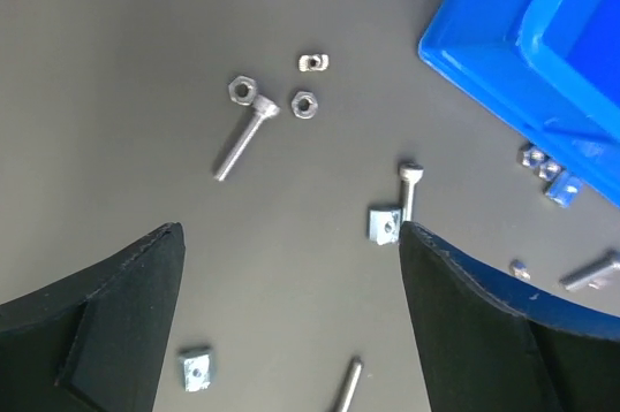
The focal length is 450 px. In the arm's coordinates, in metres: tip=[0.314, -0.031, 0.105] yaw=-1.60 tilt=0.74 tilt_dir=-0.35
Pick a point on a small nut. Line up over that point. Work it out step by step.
Small nut: at (243, 89)
Where the gripper would land: (243, 182)
Error right in the picture ≈ 0.002 m
Error up in the picture ≈ 0.048 m
Picture right, in the arm's axes = (cos(yaw), sin(yaw)) = (cos(-1.60), sin(-1.60)) = (-0.029, -1.000)
Picture up, in the arm's axes = (-sin(yaw), cos(yaw)) = (1.000, -0.029)
Move = error right × picture right + error up × picture up = 0.002 × (-0.029, -1.000) + 0.048 × (1.000, -0.029) = (0.048, -0.003) m
New position = tip + move = (0.314, -0.031) + (0.048, -0.003) = (0.362, -0.034) m
Length of the move = √(0.048² + (-0.003)²) = 0.048 m
Lined up before moving (within 0.02 m)? 0.048 ≥ 0.02, so no
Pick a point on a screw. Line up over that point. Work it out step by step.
Screw: at (264, 108)
Where the gripper would land: (243, 182)
Error right in the picture ≈ 0.011 m
Error up in the picture ≈ 0.038 m
Picture right, in the arm's axes = (cos(yaw), sin(yaw)) = (cos(-1.60), sin(-1.60)) = (-0.029, -1.000)
Picture up, in the arm's axes = (-sin(yaw), cos(yaw)) = (1.000, -0.029)
Move = error right × picture right + error up × picture up = 0.011 × (-0.029, -1.000) + 0.038 × (1.000, -0.029) = (0.038, -0.012) m
New position = tip + move = (0.314, -0.031) + (0.038, -0.012) = (0.352, -0.043) m
Length of the move = √(0.038² + (-0.012)²) = 0.040 m
Lined up before moving (within 0.02 m)? 0.040 ≥ 0.02, so no
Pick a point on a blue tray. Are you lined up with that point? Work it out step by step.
Blue tray: at (538, 30)
Where the gripper would land: (243, 182)
Error right in the picture ≈ 0.095 m
Error up in the picture ≈ 0.068 m
Picture right, in the arm's axes = (cos(yaw), sin(yaw)) = (cos(-1.60), sin(-1.60)) = (-0.029, -1.000)
Picture up, in the arm's axes = (-sin(yaw), cos(yaw)) = (1.000, -0.029)
Move = error right × picture right + error up × picture up = 0.095 × (-0.029, -1.000) + 0.068 × (1.000, -0.029) = (0.065, -0.097) m
New position = tip + move = (0.314, -0.031) + (0.065, -0.097) = (0.379, -0.128) m
Length of the move = √(0.065² + (-0.097)²) = 0.117 m
Lined up (within 0.02 m)? 0.117 ≥ 0.02, so no
